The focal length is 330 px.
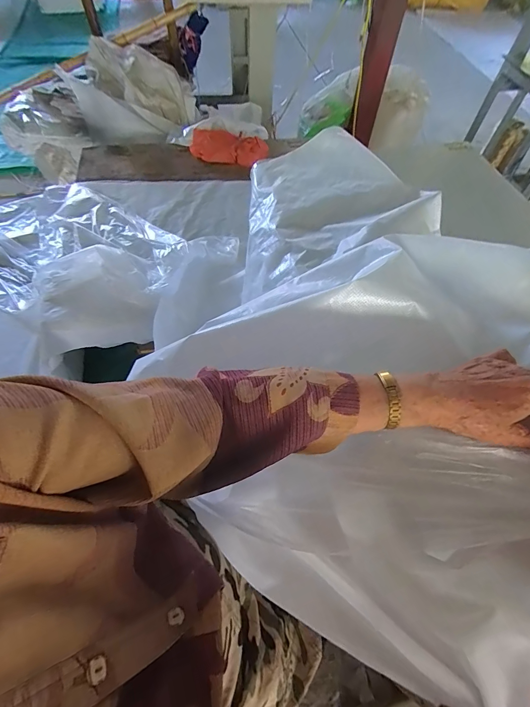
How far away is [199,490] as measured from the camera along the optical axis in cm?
29.4

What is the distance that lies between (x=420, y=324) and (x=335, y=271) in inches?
6.16

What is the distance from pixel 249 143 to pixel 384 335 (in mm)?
1088

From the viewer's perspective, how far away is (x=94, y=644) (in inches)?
8.31

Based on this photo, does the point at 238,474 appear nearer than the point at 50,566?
No

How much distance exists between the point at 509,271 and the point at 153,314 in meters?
0.720

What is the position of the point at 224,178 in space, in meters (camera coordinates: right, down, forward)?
(-0.136, -0.583, 1.142)

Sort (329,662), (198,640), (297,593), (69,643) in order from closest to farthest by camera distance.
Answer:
(69,643) < (198,640) < (297,593) < (329,662)

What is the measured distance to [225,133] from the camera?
1218mm

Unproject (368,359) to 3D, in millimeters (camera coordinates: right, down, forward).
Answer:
(130, 8, 417)

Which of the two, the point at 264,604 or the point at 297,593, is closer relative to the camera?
the point at 297,593

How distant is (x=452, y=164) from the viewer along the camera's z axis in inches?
31.12

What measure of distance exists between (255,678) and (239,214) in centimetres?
106.2

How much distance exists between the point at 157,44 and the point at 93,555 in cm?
224.8

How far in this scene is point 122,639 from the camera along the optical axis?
0.227 m

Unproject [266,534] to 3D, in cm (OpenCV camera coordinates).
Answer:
(0.1, 18.5, 33.3)

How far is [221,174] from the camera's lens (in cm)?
116.4

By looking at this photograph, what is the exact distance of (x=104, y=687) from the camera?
0.201 metres

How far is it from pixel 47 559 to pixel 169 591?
0.392 ft

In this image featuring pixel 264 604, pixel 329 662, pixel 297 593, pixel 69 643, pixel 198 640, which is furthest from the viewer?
pixel 329 662

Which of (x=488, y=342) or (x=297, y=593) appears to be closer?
(x=297, y=593)

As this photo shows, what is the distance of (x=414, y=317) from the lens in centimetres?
38.4

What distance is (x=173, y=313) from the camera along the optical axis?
862 millimetres
